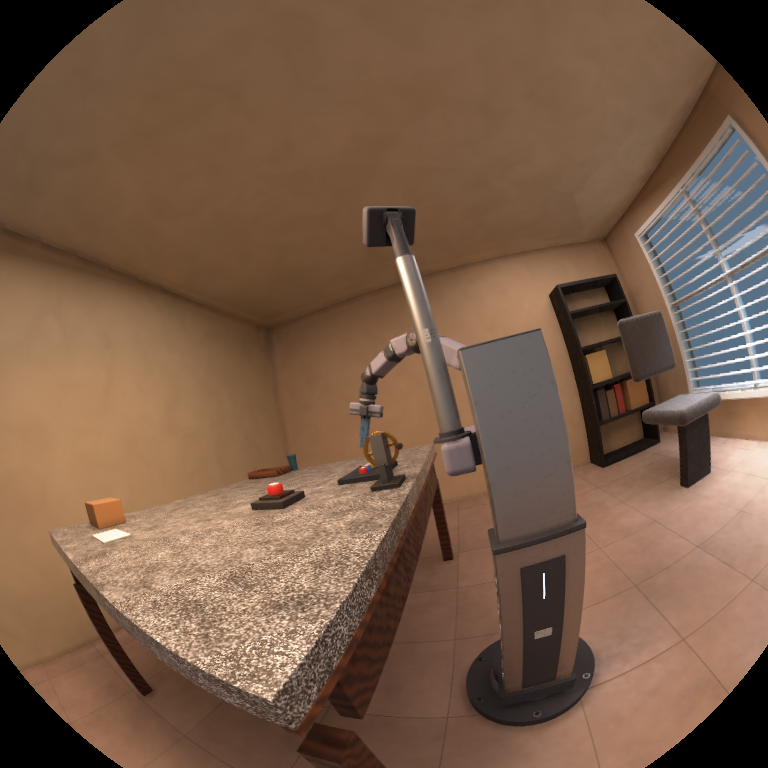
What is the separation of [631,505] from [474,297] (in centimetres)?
264.2

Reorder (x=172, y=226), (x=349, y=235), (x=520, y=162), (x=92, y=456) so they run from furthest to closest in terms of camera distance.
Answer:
(x=349, y=235) > (x=520, y=162) > (x=172, y=226) > (x=92, y=456)

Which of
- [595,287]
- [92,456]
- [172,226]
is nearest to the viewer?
[92,456]

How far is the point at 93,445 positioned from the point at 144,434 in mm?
472

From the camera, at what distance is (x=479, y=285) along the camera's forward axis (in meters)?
3.016

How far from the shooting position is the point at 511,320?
2900mm

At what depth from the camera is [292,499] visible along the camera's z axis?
88.4cm

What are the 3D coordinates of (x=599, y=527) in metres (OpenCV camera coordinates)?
(1.448, 0.964, 1.311)

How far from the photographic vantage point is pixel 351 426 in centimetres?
326.3

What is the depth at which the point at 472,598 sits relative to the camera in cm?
115.4

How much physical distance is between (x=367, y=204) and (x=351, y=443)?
2523 millimetres

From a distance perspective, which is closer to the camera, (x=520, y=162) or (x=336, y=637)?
(x=336, y=637)

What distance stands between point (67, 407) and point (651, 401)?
17.084ft

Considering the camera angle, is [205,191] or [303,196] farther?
[303,196]

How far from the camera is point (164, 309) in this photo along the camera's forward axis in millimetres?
1960

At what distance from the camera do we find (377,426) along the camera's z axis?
10.455ft

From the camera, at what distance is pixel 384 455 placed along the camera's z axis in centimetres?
89.7

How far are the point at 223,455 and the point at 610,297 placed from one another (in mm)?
4715

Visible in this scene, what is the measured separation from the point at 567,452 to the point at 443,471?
263.9cm

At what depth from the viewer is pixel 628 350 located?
1.680 metres

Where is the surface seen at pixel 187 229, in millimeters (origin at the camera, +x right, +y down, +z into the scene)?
(-1417, -1114, 1451)

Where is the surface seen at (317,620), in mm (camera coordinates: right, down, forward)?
(-78, 278, 240)

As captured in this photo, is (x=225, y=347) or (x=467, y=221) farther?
(x=225, y=347)
